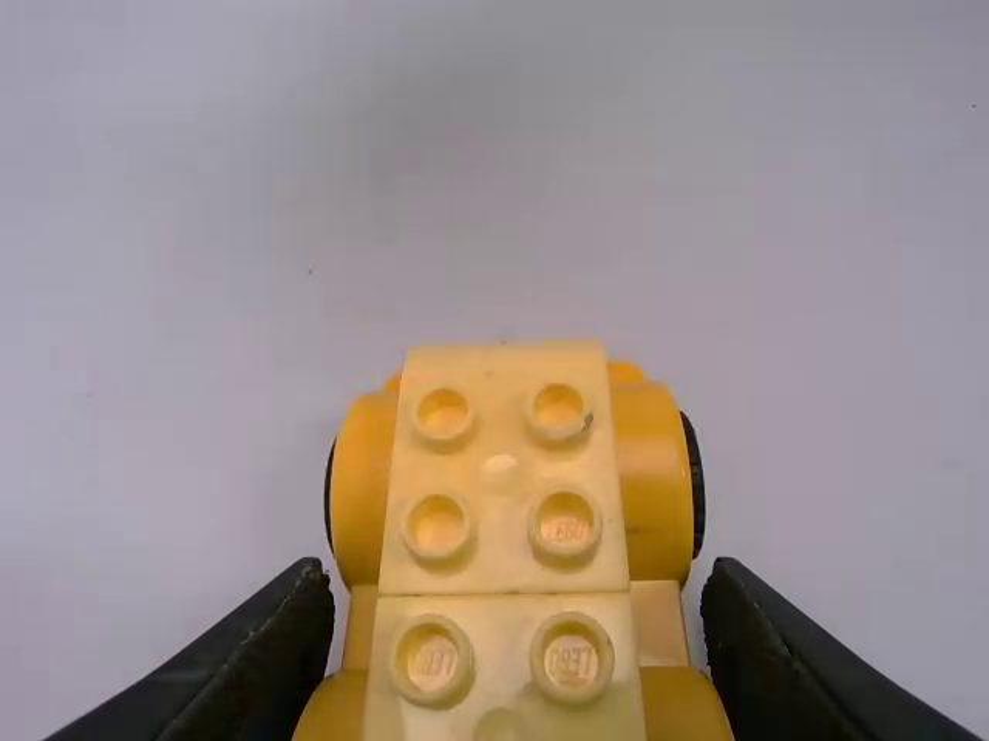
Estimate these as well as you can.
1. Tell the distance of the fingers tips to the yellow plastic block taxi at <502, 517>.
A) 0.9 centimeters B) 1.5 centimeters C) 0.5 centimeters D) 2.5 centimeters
D
